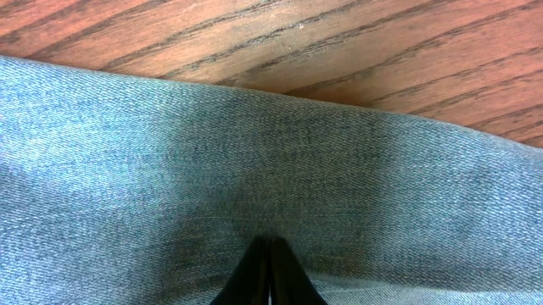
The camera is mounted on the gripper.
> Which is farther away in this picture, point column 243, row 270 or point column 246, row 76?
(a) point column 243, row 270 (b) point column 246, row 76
(b) point column 246, row 76
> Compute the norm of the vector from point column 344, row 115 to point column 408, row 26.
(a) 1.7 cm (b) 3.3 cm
(b) 3.3 cm
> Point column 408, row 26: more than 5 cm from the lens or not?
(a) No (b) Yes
(b) Yes
